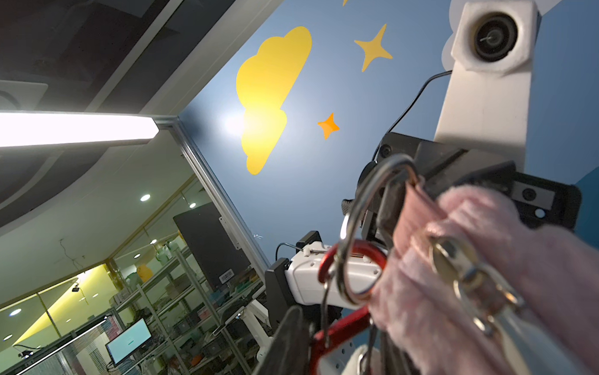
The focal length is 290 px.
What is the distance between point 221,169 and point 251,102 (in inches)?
8.22

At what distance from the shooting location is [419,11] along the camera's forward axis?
61.2cm

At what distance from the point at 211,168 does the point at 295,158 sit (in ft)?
0.919

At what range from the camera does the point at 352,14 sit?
0.677 m

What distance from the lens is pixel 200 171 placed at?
912 mm

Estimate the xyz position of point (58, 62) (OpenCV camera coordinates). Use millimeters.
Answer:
(-1821, -905, 2402)

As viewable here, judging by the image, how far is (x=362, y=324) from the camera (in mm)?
104

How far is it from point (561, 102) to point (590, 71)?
73 mm

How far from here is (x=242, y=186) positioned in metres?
0.879

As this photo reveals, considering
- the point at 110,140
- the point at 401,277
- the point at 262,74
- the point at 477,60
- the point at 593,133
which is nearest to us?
the point at 401,277

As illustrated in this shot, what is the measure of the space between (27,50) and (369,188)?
299.6 centimetres

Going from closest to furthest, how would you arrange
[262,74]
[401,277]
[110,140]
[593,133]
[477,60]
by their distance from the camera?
1. [401,277]
2. [477,60]
3. [593,133]
4. [110,140]
5. [262,74]

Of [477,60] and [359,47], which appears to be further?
[359,47]

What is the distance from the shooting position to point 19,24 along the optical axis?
2.064 meters

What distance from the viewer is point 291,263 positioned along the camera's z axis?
45.2 centimetres

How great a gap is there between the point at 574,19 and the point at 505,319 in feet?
2.465

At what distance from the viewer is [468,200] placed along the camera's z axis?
7.7 cm

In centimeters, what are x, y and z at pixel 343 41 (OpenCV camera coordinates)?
(11.5, -34.4, 69.5)

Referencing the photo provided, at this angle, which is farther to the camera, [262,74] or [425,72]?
[262,74]

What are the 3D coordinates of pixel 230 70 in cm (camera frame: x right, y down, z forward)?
(-19.1, -31.8, 84.3)

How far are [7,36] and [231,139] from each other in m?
2.233

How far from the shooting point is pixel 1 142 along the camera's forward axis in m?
0.564
